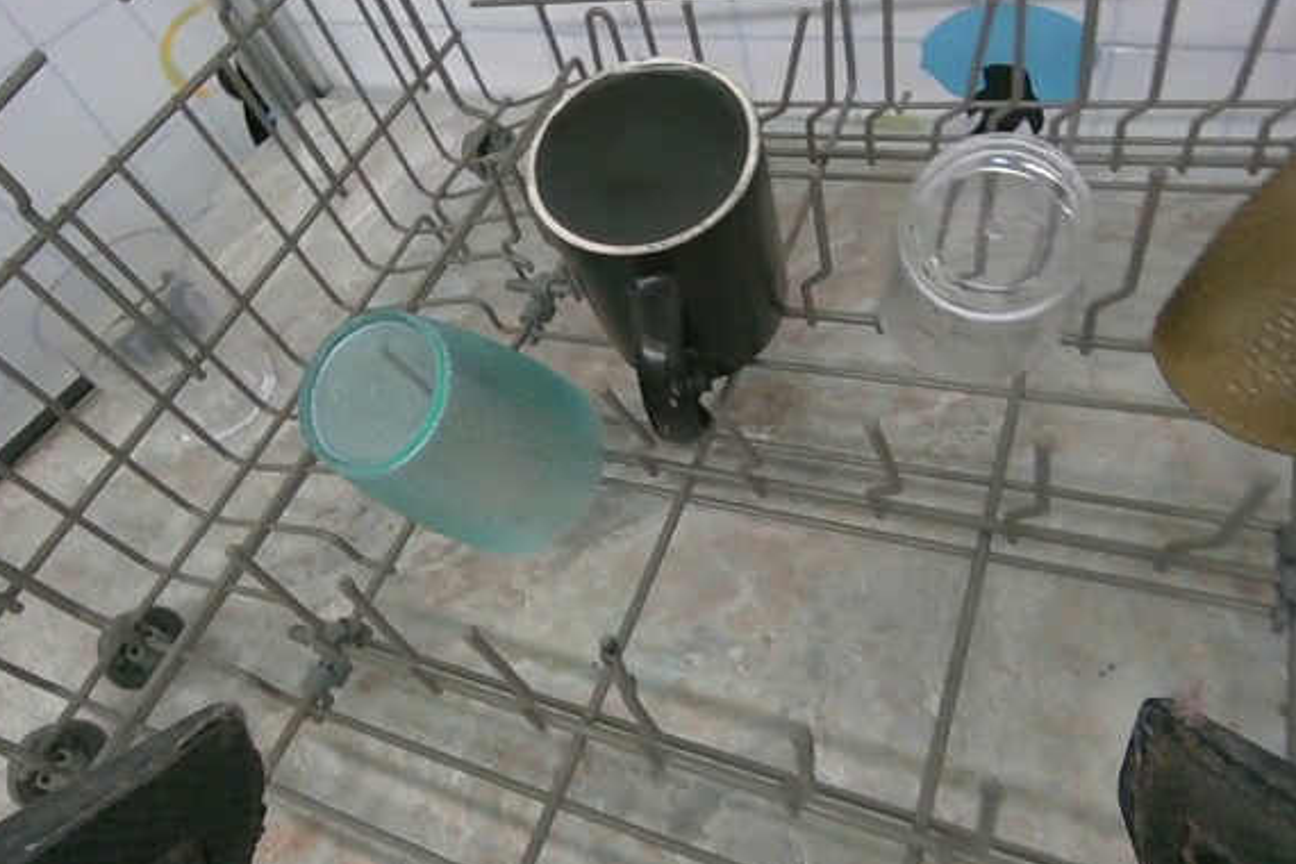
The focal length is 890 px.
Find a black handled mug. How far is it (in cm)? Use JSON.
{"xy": [662, 198], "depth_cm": 28.7}
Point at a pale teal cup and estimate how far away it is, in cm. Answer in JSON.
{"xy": [453, 437], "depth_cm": 27.1}
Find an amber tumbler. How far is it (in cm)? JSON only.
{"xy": [1288, 312], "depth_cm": 23.5}
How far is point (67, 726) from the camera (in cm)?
35.7
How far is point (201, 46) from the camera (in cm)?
68.2
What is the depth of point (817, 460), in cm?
37.0
